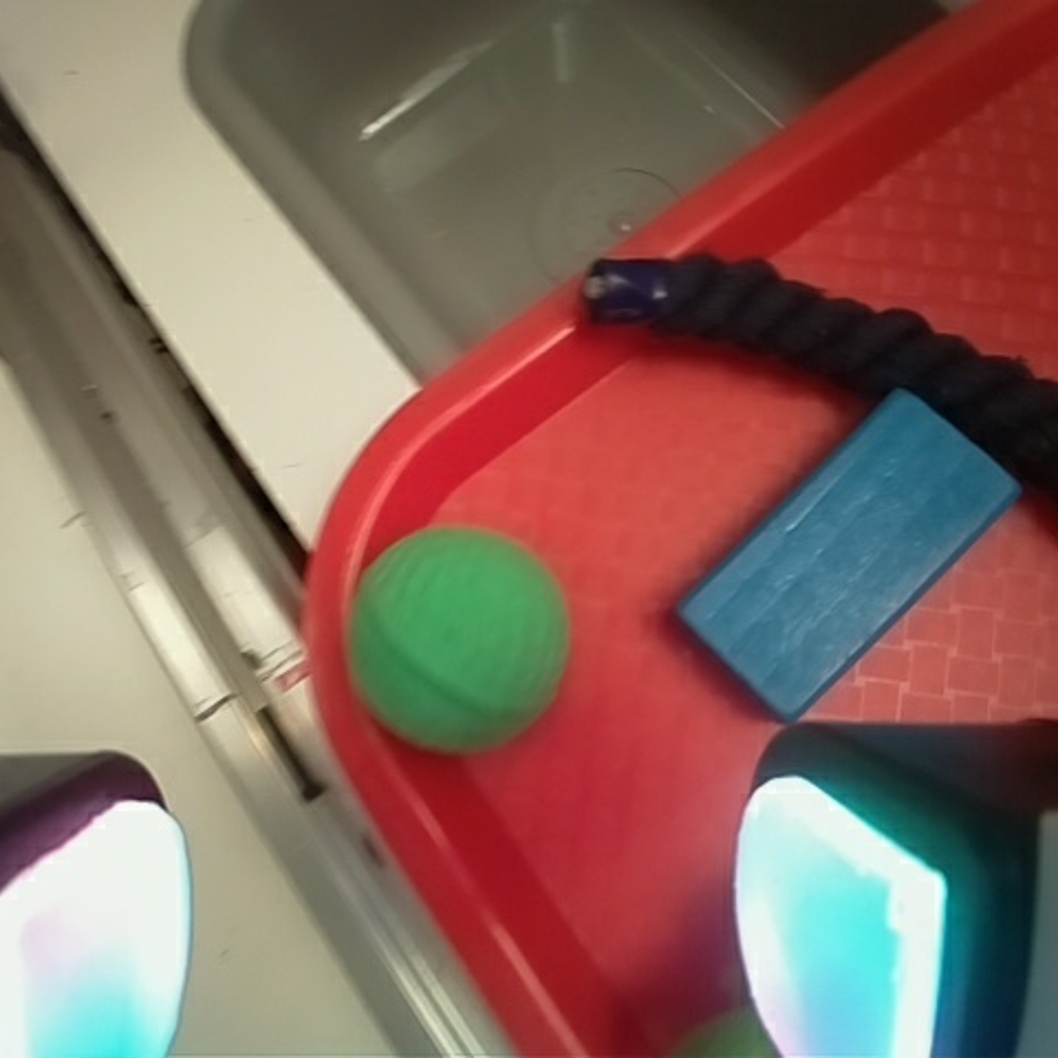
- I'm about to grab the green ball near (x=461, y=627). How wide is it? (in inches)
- 1.6 in.
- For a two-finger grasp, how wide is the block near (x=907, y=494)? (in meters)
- 0.028 m.
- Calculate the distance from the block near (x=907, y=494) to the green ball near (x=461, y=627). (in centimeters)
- 8.5 cm.
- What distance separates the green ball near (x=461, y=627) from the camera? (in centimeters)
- 12.6 cm.
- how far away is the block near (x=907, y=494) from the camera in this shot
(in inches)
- 5.1 in.
